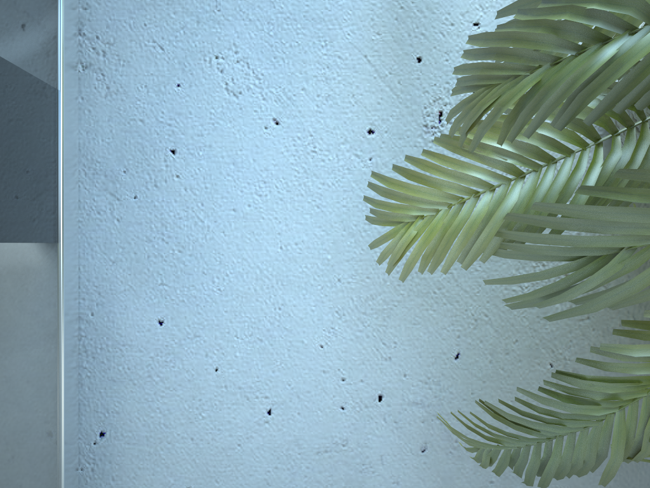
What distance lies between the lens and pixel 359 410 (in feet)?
3.21

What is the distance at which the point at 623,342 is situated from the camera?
3.21 ft

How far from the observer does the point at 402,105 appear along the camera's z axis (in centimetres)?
98

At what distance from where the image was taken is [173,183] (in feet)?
3.21

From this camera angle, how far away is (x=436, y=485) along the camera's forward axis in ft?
3.21

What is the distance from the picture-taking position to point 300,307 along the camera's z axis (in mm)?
979

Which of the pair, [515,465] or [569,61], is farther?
[515,465]

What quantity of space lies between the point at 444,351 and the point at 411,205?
435 millimetres

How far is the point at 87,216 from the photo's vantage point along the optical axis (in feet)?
3.21

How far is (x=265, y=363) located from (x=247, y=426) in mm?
114

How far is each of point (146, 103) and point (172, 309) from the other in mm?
360

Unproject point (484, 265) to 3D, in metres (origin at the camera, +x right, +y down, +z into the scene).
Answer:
(0.28, 0.04, 0.98)

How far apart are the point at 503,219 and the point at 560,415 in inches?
8.9

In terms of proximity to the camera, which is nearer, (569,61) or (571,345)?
(569,61)

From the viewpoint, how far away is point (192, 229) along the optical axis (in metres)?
0.98

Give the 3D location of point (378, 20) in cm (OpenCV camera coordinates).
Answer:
(9, -39, 98)

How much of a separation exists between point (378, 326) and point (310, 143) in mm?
338

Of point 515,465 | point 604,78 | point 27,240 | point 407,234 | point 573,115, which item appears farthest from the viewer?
point 27,240

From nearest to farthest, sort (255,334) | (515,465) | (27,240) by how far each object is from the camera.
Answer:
(515,465)
(27,240)
(255,334)

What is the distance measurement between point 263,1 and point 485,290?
633mm

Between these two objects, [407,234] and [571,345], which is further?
[571,345]

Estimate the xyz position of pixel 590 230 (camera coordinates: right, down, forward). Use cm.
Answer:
(23, -1, 48)

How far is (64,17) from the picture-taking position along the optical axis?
922 millimetres
